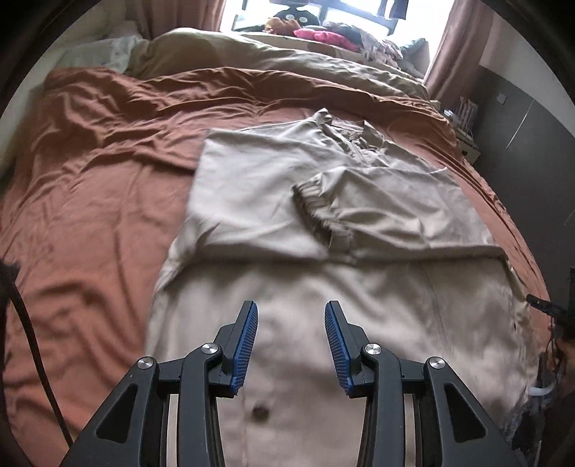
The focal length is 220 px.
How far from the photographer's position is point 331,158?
1.200 ft

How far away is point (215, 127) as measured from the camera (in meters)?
0.417

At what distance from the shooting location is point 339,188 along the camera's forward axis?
309mm

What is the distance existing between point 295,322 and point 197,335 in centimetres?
9.1

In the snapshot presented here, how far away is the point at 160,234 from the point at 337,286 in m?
0.219

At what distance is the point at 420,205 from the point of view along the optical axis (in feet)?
1.092

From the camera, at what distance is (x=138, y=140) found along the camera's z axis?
13.75 inches

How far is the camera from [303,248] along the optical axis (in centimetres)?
24.2

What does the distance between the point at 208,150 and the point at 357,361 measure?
36.9 centimetres

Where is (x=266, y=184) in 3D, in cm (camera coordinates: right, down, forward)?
(-3.3, -9.1, 30.2)

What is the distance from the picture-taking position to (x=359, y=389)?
6.5 cm

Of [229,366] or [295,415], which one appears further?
[295,415]

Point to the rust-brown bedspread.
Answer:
(90, 216)

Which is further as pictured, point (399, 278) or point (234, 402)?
point (399, 278)

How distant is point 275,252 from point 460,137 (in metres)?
1.660

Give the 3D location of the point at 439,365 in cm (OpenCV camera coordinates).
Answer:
(5.7, 4.5, 6.1)

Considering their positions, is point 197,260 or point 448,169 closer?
point 197,260

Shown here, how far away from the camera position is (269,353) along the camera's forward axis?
0.579 feet
